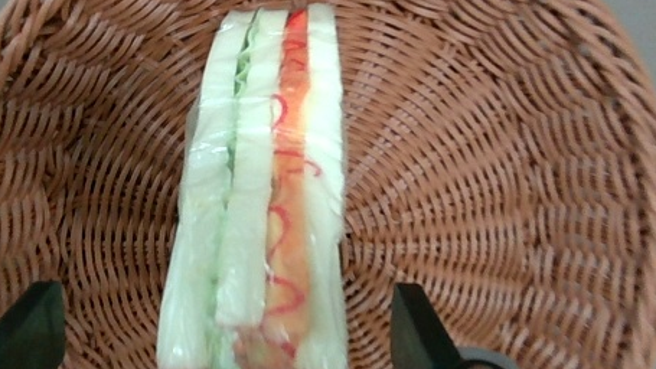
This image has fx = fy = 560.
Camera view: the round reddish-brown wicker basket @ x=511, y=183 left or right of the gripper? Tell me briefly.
Right, I think.
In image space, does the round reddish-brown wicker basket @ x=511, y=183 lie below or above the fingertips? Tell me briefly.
In the photo, the round reddish-brown wicker basket @ x=511, y=183 is above the fingertips.
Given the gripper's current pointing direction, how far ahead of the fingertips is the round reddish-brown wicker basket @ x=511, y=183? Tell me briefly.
I'd say 3.7 inches.
